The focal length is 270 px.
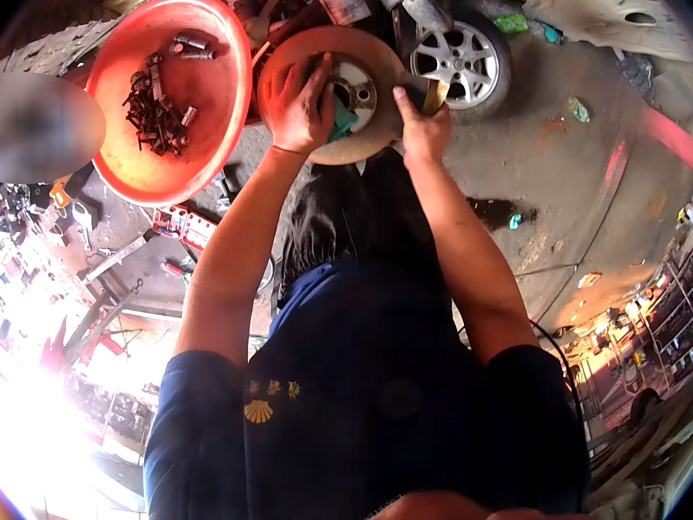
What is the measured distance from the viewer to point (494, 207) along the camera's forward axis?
1.420m

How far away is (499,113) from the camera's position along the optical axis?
0.934 m

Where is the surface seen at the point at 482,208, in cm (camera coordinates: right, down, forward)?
(81.8, -31.1, 143.4)

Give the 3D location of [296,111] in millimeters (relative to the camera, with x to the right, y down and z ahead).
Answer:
(-69, -204, 321)

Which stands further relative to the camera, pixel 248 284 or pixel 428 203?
pixel 428 203

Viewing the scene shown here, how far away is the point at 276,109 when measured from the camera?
328 mm

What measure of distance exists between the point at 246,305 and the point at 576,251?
2.486 m

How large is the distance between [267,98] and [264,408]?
0.397 meters

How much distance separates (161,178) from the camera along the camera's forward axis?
0.395 metres

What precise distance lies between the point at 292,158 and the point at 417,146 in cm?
18.8

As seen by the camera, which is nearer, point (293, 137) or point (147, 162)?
point (293, 137)

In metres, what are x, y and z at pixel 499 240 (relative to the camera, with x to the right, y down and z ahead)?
(1.044, -0.136, 1.606)

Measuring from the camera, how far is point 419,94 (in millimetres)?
360

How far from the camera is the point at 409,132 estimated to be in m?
0.373

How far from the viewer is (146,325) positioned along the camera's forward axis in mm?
2480

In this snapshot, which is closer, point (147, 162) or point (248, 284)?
point (248, 284)

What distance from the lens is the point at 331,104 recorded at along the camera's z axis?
34.7 centimetres

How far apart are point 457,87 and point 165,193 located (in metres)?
1.078

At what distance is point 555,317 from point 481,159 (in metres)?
2.414

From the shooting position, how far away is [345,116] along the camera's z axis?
0.367m

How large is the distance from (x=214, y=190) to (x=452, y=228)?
1349 mm
